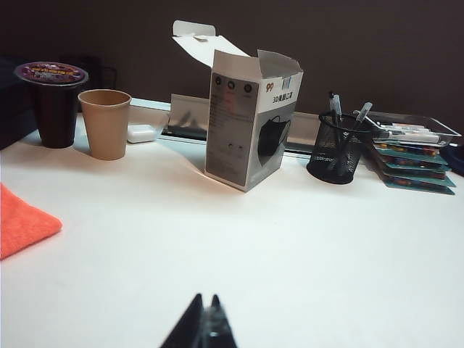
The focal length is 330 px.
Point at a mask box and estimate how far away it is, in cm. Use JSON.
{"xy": [251, 119], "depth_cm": 44.2}
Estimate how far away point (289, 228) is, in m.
0.434
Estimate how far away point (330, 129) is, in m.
0.538
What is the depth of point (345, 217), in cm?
47.4
